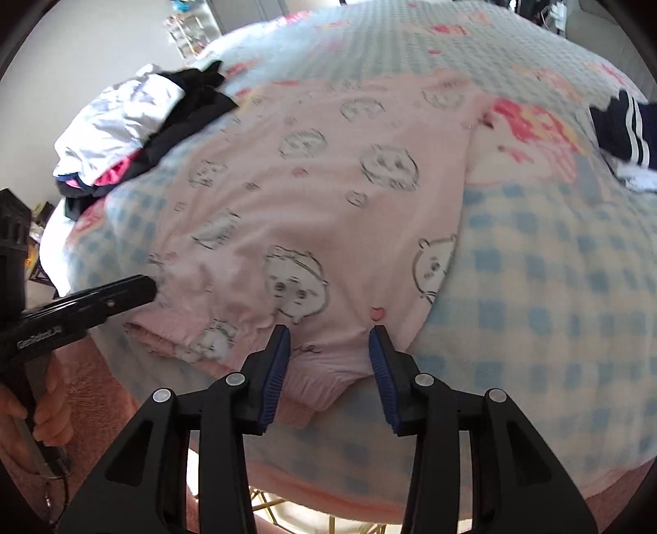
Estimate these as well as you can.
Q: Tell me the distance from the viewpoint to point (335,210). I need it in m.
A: 0.150 m.
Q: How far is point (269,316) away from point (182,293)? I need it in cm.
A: 7.1 cm.
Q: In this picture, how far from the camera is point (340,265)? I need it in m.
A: 0.137 m.
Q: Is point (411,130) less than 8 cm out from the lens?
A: No.
